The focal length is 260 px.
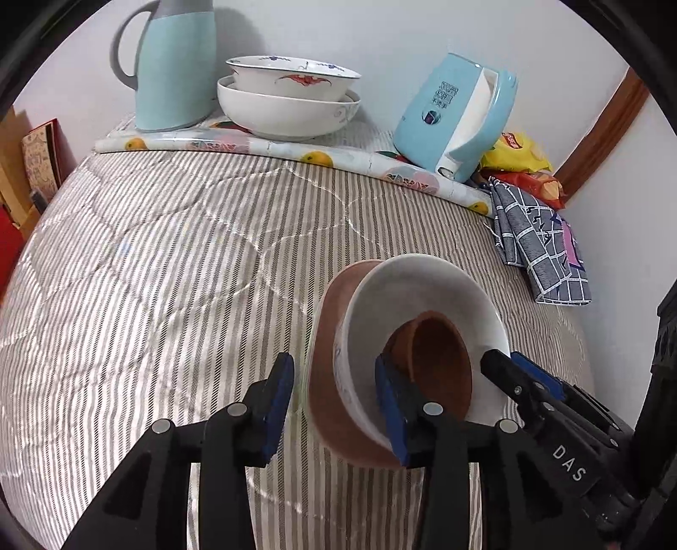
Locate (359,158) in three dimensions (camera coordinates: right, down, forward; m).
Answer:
(0.029, -0.162, 0.281)

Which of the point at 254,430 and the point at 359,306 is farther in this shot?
the point at 359,306

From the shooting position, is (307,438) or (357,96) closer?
(307,438)

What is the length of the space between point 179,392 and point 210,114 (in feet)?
1.270

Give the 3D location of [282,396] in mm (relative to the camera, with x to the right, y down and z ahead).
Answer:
(-20, 41, 96)

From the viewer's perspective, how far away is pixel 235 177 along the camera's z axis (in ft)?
0.819

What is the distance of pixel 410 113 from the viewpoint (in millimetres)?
307

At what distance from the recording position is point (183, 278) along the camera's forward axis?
7.31 inches

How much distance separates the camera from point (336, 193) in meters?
0.276

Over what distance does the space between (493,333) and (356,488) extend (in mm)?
145

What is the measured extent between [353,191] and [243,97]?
0.169m

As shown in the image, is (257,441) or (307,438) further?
(307,438)

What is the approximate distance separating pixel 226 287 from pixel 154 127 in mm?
287

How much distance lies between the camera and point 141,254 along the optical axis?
182 millimetres

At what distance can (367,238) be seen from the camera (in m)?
0.256

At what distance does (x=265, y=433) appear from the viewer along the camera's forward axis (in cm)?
7.1

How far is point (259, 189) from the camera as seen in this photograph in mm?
249

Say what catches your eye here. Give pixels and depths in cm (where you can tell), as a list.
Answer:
- white bowl (423, 292): 16.2 cm
- pale blue jug (174, 64)
- brown plate (334, 406): 12.8 cm
- small brown bowl (440, 360): 15.1 cm
- fruit-print mat (296, 152): 26.9 cm
- blue kettle (457, 114): 25.6 cm
